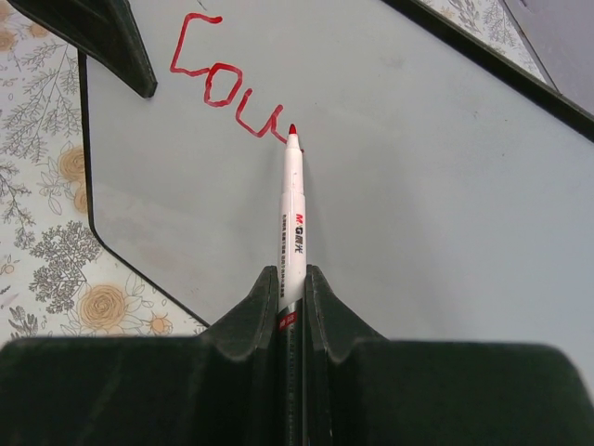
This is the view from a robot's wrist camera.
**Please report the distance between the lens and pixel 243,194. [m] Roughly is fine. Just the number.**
0.21

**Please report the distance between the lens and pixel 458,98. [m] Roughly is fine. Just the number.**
0.13

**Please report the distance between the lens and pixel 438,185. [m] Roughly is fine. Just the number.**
0.15

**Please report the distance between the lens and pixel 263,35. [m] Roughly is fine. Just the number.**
0.15

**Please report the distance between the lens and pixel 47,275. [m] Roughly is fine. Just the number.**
0.33

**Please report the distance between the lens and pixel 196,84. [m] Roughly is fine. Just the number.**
0.18

